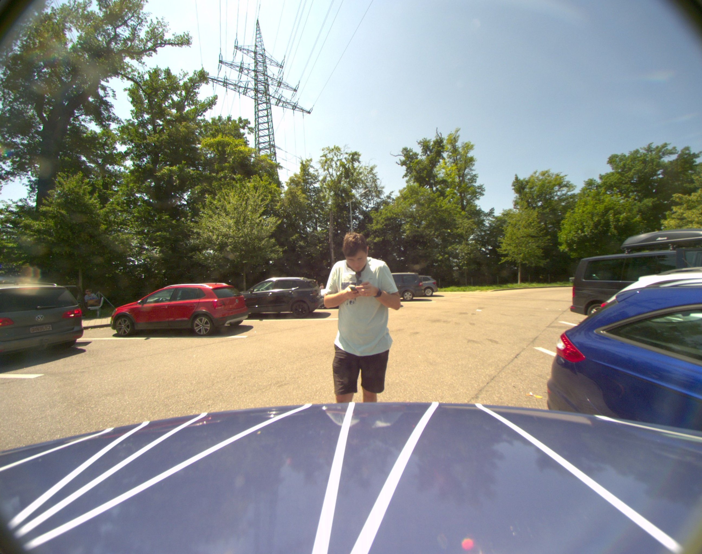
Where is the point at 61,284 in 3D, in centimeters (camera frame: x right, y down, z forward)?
(-1888, 30, 1602)

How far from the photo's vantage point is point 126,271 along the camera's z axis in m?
19.3

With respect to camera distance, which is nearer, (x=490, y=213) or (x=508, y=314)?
(x=508, y=314)

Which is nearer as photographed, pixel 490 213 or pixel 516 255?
pixel 516 255

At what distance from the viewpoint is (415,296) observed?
14.5 metres

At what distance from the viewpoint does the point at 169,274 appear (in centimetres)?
2003

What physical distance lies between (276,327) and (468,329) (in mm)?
6204

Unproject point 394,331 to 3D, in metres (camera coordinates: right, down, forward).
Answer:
(0.32, 0.39, 1.87)

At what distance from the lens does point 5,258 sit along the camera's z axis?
15.3 meters

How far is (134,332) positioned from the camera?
701 centimetres

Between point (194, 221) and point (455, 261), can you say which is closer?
point (194, 221)

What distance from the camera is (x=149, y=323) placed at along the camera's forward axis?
22.9 ft

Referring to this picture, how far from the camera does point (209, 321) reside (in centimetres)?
673

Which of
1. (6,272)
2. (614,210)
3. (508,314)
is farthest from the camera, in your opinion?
(614,210)

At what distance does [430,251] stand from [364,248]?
7.17m

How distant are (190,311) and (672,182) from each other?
76.6 metres

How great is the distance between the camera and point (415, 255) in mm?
26934

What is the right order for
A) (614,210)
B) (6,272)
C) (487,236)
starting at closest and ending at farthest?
(6,272) → (614,210) → (487,236)

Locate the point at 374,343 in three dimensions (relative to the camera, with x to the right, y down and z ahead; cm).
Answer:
(17, 50, 191)

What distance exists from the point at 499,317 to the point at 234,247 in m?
15.6

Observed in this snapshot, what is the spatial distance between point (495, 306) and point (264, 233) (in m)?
14.3

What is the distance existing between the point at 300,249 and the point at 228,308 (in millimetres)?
16236

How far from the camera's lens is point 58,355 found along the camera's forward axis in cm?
587
